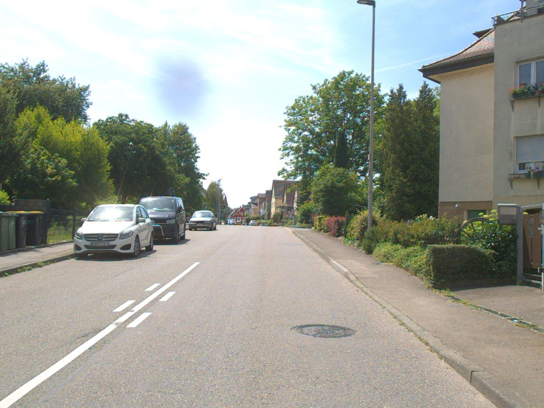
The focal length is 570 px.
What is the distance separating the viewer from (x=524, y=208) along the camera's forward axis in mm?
11381

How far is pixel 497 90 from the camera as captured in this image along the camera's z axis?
25171 millimetres

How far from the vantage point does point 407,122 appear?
1758 inches

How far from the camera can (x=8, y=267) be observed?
42.5 feet

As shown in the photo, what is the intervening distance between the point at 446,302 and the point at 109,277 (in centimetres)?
705

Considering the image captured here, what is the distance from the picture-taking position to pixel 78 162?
36125 mm

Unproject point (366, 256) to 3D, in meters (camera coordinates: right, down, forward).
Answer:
(2.87, 1.51, 17.15)

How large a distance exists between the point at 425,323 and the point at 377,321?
67 centimetres

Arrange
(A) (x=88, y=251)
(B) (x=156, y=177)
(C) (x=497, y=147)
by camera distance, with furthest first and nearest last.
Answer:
(B) (x=156, y=177) > (C) (x=497, y=147) > (A) (x=88, y=251)

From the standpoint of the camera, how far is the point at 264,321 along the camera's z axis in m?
7.50

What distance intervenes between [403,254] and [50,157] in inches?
856

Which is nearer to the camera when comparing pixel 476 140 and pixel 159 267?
pixel 159 267

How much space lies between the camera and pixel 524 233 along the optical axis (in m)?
11.3

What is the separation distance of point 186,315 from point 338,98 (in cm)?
5470

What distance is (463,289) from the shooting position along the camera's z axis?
10926 millimetres

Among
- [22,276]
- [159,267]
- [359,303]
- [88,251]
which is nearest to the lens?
[359,303]

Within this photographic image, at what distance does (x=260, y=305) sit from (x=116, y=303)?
7.36ft

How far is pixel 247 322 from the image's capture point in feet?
24.3

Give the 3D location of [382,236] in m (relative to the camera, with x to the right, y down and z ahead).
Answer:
(3.48, 0.99, 17.75)

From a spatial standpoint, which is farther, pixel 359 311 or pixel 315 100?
pixel 315 100

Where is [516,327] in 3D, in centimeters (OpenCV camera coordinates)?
(307, 147, 708)

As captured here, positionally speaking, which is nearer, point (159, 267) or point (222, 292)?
point (222, 292)

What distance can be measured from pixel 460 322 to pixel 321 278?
5238 millimetres
